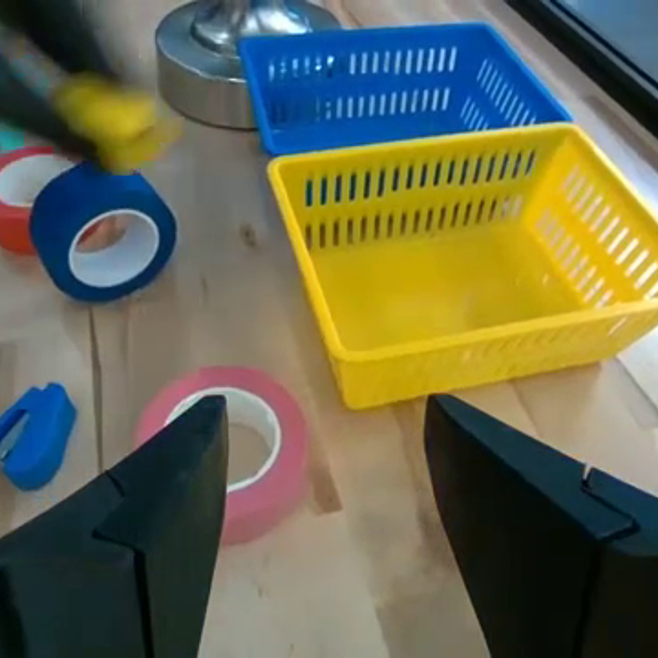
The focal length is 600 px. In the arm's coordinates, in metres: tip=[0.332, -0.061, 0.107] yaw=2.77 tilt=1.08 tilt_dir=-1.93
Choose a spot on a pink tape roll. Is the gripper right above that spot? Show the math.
Pink tape roll: pixel (264, 496)
Spot straight below the gripper: (324, 617)
Gap right in the image ≈ -0.020 m
Gap up in the image ≈ 0.032 m
Image right, in the arm's axes = (cos(yaw), sin(yaw)) = (cos(2.77), sin(2.77)) = (-0.932, 0.363)
Image up, in the arm's axes = (-sin(yaw), cos(yaw)) = (-0.363, -0.932)
Move = gap right × image right + gap up × image up = -0.020 × (-0.932, 0.363) + 0.032 × (-0.363, -0.932) = (0.007, -0.037) m
Target = tip + move = (0.332, -0.061) + (0.007, -0.037) = (0.339, -0.098) m
Distance to move = √(0.007² + (-0.037)²) = 0.038 m
Lined up (within 0.02 m)? 0.038 ≥ 0.02, so no
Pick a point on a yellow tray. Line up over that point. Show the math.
Yellow tray: pixel (496, 265)
Spot straight below the gripper: (324, 617)
Gap right in the image ≈ 0.093 m
Gap up in the image ≈ 0.165 m
Image right, in the arm's axes = (cos(yaw), sin(yaw)) = (cos(2.77), sin(2.77)) = (-0.932, 0.363)
Image up, in the arm's axes = (-sin(yaw), cos(yaw)) = (-0.363, -0.932)
Move = gap right × image right + gap up × image up = 0.093 × (-0.932, 0.363) + 0.165 × (-0.363, -0.932) = (-0.147, -0.120) m
Target = tip + move = (0.332, -0.061) + (-0.147, -0.120) = (0.185, -0.181) m
Distance to move = √((-0.147)² + (-0.120)²) = 0.190 m
Lined up before the move (within 0.02 m)? 0.190 ≥ 0.02, so no
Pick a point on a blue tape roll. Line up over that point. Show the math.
Blue tape roll: pixel (90, 194)
Spot straight below the gripper: (324, 617)
Gap right in the image ≈ -0.093 m
Gap up in the image ≈ 0.145 m
Image right, in the arm's axes = (cos(yaw), sin(yaw)) = (cos(2.77), sin(2.77)) = (-0.932, 0.363)
Image up, in the arm's axes = (-sin(yaw), cos(yaw)) = (-0.363, -0.932)
Move = gap right × image right + gap up × image up = -0.093 × (-0.932, 0.363) + 0.145 × (-0.363, -0.932) = (0.034, -0.169) m
Target = tip + move = (0.332, -0.061) + (0.034, -0.169) = (0.366, -0.230) m
Distance to move = √(0.034² + (-0.169)²) = 0.172 m
Lined up before the move (within 0.02 m)? 0.172 ≥ 0.02, so no
